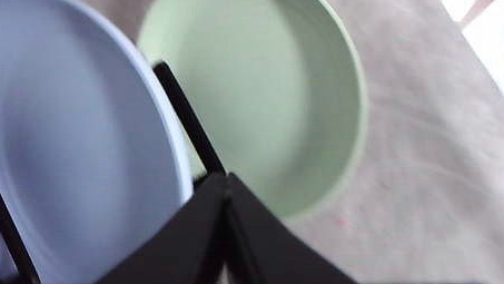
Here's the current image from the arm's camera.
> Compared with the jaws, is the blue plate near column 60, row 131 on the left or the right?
left
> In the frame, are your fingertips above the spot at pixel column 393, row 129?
no
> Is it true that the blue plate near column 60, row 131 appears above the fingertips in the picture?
yes
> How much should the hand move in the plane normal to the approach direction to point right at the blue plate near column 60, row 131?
0.098 m left, then 0.059 m down
